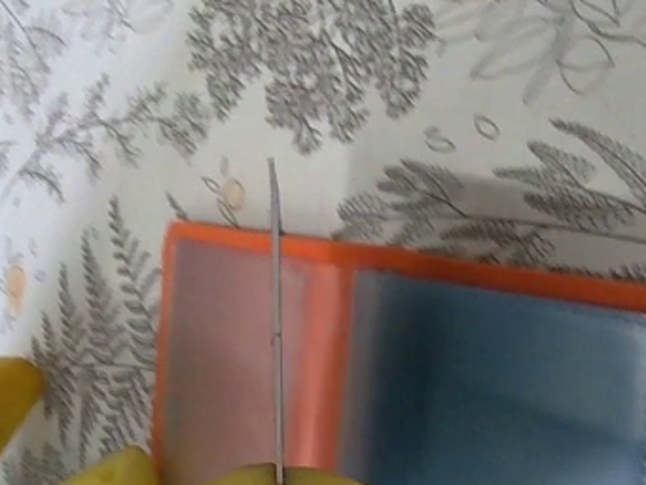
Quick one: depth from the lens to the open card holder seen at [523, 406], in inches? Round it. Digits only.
5

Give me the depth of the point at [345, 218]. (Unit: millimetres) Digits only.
164

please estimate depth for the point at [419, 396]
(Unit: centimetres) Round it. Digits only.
14

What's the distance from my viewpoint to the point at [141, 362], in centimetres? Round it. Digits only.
21

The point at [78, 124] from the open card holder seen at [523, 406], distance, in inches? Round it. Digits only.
7

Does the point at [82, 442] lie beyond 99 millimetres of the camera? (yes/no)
yes

